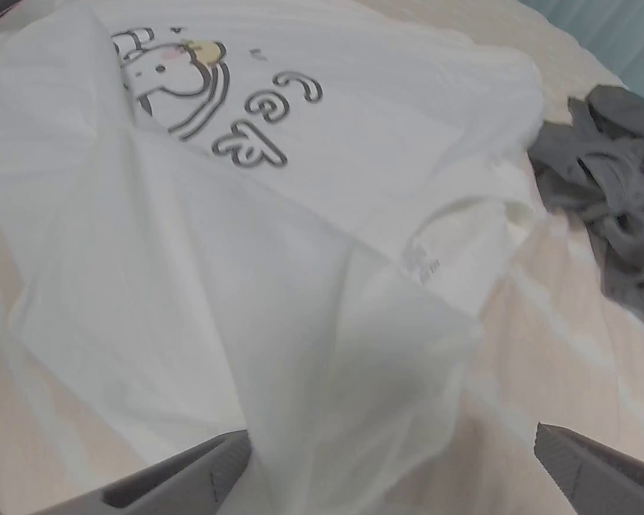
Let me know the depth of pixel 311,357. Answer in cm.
That's 11.5 centimeters.
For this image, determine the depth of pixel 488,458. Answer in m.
Close to 0.115 meters.
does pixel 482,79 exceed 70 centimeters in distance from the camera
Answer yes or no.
no
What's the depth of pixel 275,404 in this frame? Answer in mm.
Maybe 108 millimeters.
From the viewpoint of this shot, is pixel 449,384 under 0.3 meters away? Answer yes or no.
yes
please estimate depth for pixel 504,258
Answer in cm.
The camera is 17.0 centimeters from pixel 504,258.
